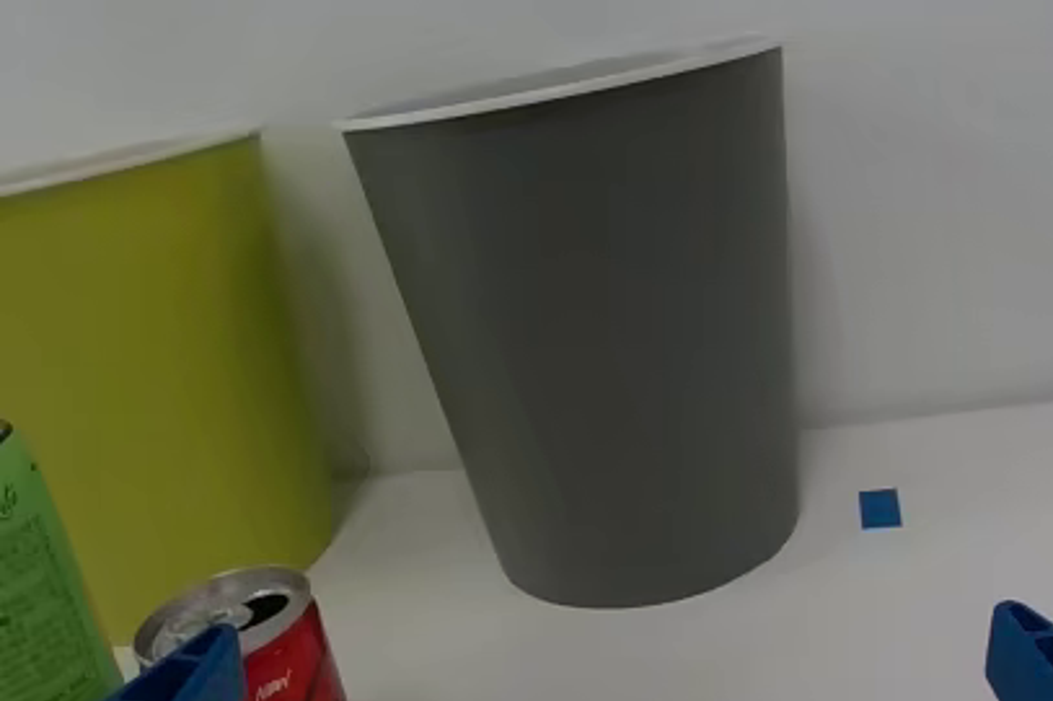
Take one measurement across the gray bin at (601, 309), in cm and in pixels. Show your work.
True size ≈ 16.2 cm
Edge pixels: (433, 373), (787, 300)
Size in pixels = √((787 − 433)² + (373 − 300)²) = 361 px
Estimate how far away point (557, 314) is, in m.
0.40
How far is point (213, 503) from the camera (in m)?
0.49
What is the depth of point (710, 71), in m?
0.38
